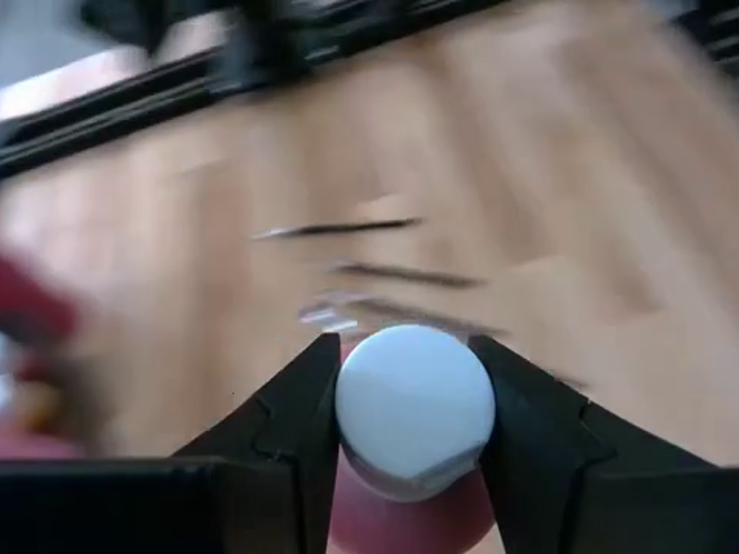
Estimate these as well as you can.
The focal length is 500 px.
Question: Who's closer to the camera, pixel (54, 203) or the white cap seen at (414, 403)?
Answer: the white cap seen at (414, 403)

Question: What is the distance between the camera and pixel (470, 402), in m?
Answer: 0.082m

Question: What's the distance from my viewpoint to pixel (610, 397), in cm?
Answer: 31.9cm

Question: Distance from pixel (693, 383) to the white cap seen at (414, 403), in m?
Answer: 0.306m

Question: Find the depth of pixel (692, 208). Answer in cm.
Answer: 37.1cm

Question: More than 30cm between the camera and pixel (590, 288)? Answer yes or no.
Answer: yes

